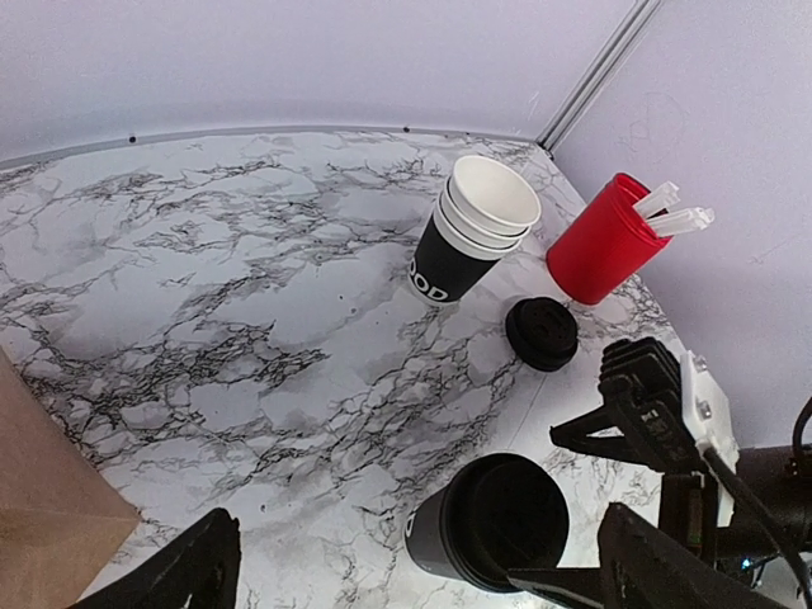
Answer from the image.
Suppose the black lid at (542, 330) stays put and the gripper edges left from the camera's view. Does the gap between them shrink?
No.

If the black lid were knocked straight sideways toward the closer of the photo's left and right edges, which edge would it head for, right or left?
Right.

